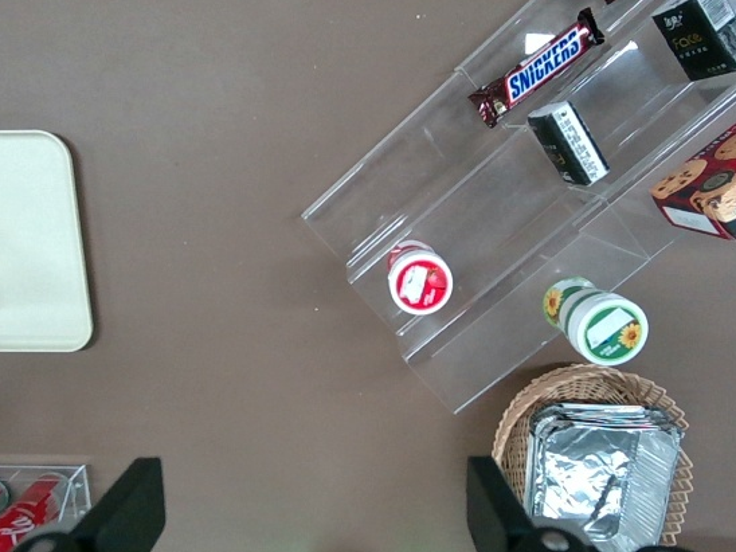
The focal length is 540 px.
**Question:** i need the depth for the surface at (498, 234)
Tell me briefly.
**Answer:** About 59.7 cm from the camera.

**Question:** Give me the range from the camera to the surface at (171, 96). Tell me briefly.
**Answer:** I'd estimate 55.6 cm.

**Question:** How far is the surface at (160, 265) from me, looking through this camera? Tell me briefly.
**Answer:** Maybe 60.1 cm.

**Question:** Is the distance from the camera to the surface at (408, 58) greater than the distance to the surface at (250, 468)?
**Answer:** Nope

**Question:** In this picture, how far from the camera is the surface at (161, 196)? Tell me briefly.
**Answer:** Approximately 58.3 cm.

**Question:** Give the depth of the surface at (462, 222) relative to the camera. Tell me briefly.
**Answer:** It's roughly 59.1 cm from the lens.

